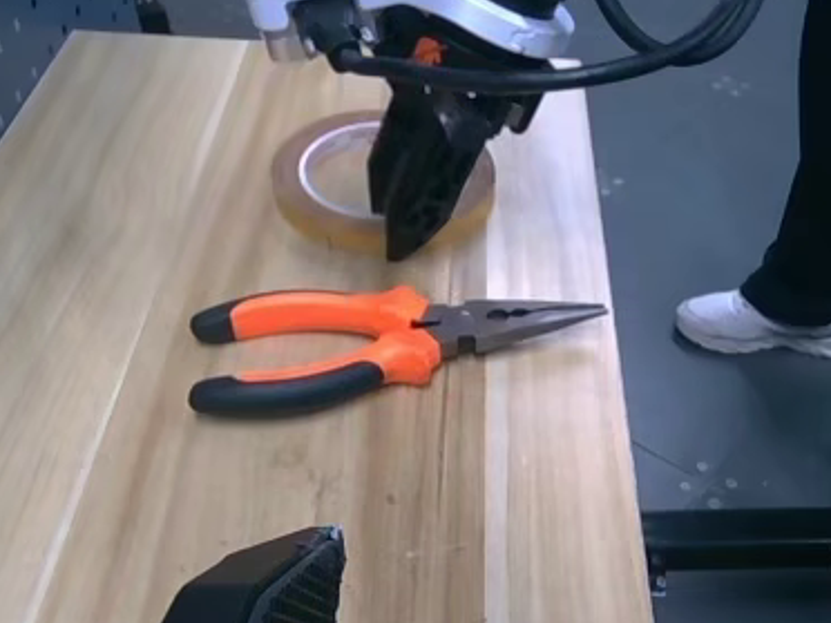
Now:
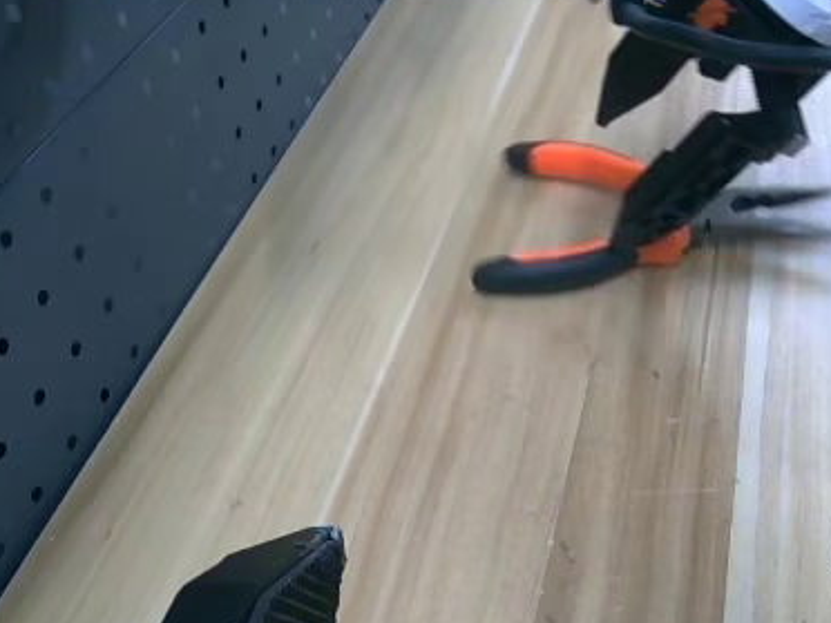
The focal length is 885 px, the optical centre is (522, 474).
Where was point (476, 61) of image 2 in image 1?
[171, 127]
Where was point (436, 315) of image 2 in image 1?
[131, 447]
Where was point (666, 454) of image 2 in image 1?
[407, 596]
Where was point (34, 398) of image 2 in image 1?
out of view
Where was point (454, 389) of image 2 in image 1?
[156, 538]
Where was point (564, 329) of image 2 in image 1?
[284, 452]
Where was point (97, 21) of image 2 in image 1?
out of view
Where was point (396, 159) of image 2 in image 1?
[77, 248]
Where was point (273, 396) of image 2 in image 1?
out of view
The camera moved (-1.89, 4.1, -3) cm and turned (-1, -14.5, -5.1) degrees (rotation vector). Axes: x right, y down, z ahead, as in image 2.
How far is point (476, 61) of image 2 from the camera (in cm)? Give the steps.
Same point in image 1: (171, 127)
Lens distortion: small
Without the rotation = (171, 127) rotated by (1, 14.5, 5.1) degrees = (440, 112)
Parallax in y = 112 − 61 = 51 px
Pixels from centre = 112 − 474 = -362 px
Depth = (focal length × move down − pixels from centre × move ahead) / parallax = (885 × 4.1 − (-362) × (-3)) / 51 = (3628.5 − 1086) / 51 = 2542.5 / 51 = 49.9 cm
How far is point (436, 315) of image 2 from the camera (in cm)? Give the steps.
Same point in image 1: (131, 447)
Lens distortion: small
Without the rotation = (131, 447) rotated by (1, 14.5, 5.1) degrees = (380, 411)
Parallax in y = 411 − 315 = 96 px
Pixels from centre = 411 − 474 = -63 px
Depth = (focal length × move down − pixels from centre × move ahead) / parallax = (885 × 4.1 − (-63) × (-3)) / 96 = (3628.5 − 189) / 96 = 3439.5 / 96 = 35.8 cm
